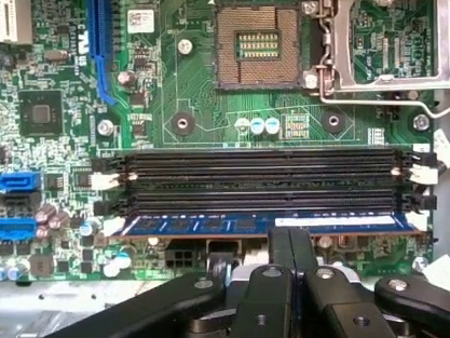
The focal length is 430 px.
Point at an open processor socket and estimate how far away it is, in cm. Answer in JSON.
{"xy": [258, 46], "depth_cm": 21.0}
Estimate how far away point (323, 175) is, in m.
0.209
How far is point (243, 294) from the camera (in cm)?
11.0
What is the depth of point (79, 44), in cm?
21.2
